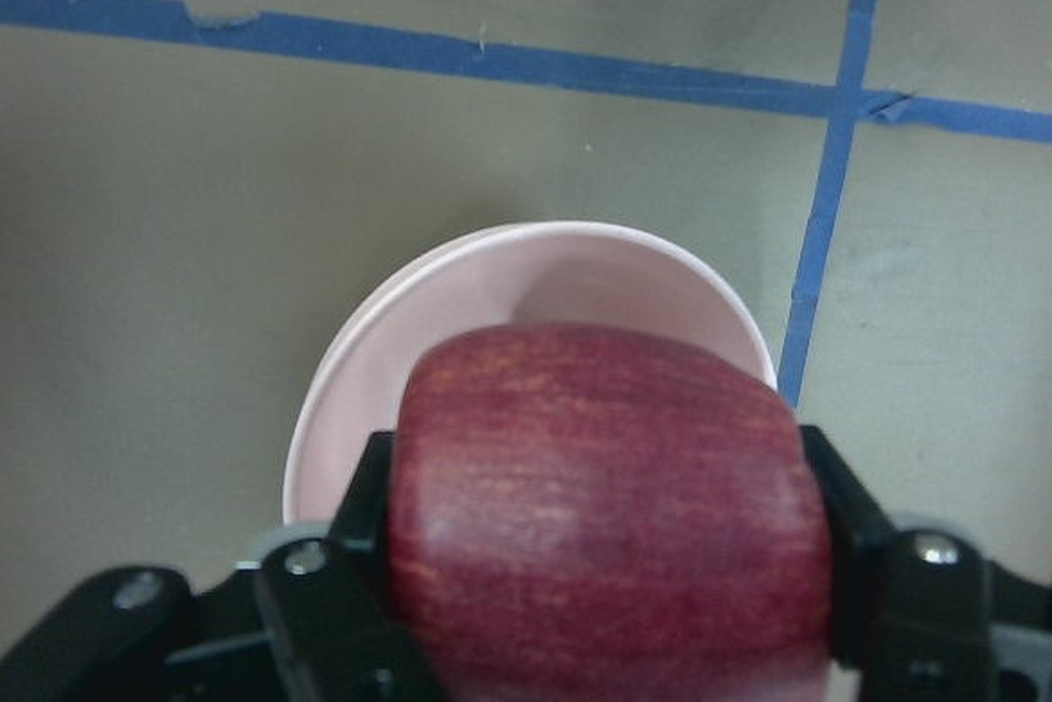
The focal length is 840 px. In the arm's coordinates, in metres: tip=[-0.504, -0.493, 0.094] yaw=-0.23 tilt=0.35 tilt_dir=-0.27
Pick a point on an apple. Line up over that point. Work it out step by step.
Apple: at (612, 535)
Spot straight below the gripper: (593, 471)
Gap right in the image: about -0.014 m (measured in the arm's xy plane; from this camera angle, the point appears right of the landing spot)
Gap up in the image: about 0.010 m (measured in the arm's xy plane; from this camera angle, the point appears below the landing spot)
Image right, in the arm's axes = (cos(yaw), sin(yaw)) = (cos(-0.23), sin(-0.23)) = (0.974, -0.228)
Image up, in the arm's axes = (-sin(yaw), cos(yaw)) = (0.228, 0.974)
Move = gap right * image right + gap up * image up = -0.014 * (0.974, -0.228) + 0.010 * (0.228, 0.974) = (-0.011, 0.013) m
Target = tip + move = (-0.504, -0.493) + (-0.011, 0.013) = (-0.515, -0.480) m
Length of the move = sqrt((-0.011)^2 + 0.013^2) = 0.017 m
Lined up already (within 0.02 m)? 0.017 < 0.02, so yes
